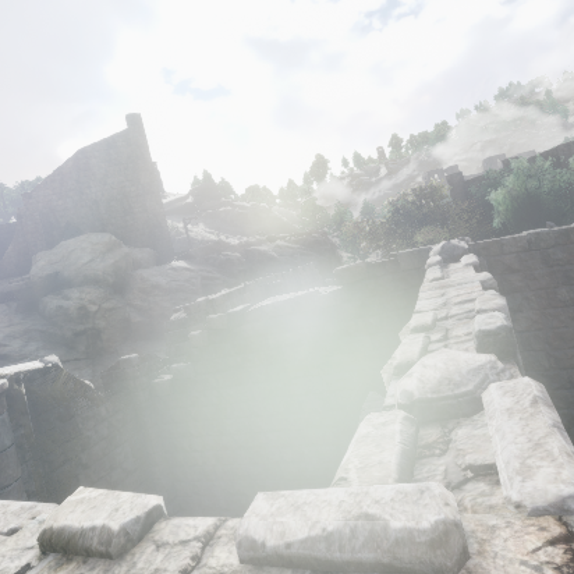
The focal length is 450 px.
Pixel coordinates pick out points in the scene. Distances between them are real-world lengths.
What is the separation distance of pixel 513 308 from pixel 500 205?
70.6 feet

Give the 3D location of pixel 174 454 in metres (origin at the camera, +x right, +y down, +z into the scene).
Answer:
(-3.22, 4.76, 13.22)

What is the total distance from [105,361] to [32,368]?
1835 centimetres

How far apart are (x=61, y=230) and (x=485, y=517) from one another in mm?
39709

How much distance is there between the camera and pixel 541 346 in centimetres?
931

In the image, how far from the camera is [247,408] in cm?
1212

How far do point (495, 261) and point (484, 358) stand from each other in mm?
8065

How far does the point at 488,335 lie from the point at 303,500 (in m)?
1.39

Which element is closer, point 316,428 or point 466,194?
point 316,428

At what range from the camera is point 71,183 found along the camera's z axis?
35886 millimetres

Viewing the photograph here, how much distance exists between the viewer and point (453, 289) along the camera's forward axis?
4561 mm

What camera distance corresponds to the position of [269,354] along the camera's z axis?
1164 centimetres

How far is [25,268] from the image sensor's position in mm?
35113

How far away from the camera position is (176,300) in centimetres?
3042

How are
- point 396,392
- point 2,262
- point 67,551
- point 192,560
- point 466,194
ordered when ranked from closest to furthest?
point 192,560 < point 67,551 < point 396,392 < point 2,262 < point 466,194

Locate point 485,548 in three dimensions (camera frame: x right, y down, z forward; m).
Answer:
(0.47, 0.61, 1.10)

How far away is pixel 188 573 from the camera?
1.30 meters

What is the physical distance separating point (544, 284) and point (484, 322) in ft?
25.8

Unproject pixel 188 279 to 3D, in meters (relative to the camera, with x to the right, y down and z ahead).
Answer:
(-6.96, -0.64, 31.65)

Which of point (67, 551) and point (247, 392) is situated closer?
point (67, 551)

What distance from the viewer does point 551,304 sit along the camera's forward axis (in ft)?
29.9

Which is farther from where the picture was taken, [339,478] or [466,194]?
[466,194]

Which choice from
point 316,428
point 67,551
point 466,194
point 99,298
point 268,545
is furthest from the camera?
point 466,194
